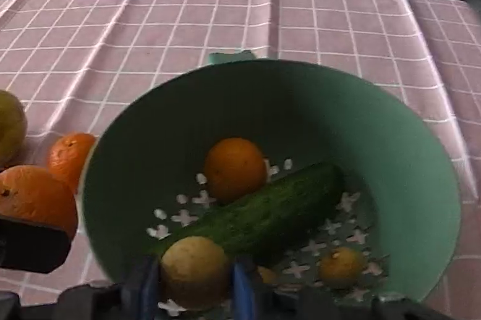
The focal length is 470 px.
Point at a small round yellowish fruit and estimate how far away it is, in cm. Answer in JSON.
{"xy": [195, 272], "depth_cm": 13.9}
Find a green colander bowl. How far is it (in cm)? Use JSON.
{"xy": [420, 160], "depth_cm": 24.9}
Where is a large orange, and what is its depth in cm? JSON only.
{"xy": [26, 200], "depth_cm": 16.3}
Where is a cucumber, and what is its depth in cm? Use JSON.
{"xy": [259, 215], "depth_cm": 26.5}
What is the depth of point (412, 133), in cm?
25.5
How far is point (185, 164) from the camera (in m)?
0.32
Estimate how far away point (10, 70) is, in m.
0.47
